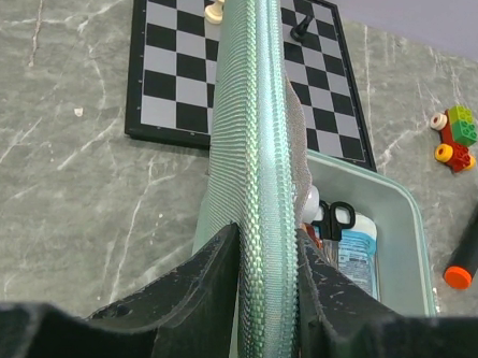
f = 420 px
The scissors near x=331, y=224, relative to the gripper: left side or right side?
Right.
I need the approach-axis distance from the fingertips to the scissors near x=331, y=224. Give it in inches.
7.4in in the pointing direction.
